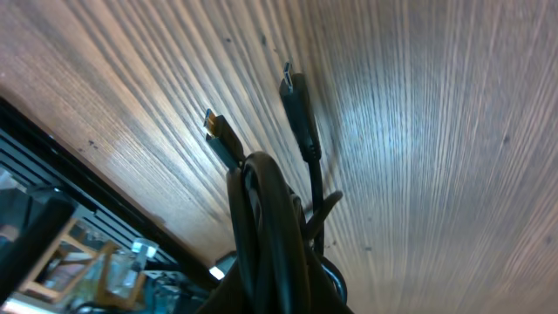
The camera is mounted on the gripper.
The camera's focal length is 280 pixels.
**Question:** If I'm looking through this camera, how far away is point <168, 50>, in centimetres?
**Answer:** 15.2 cm

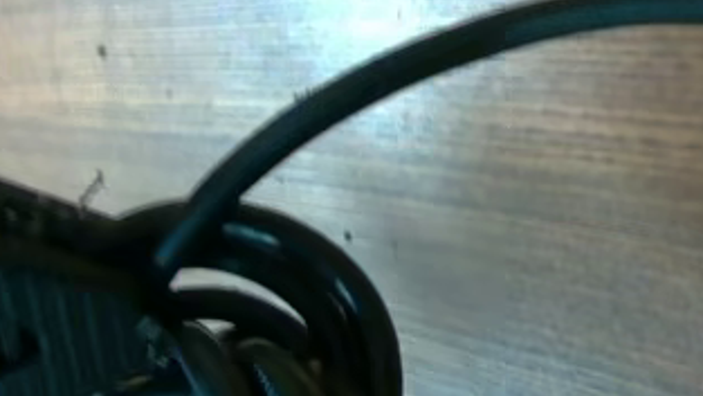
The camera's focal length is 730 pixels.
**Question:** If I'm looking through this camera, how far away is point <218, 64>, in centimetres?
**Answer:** 26.8 cm

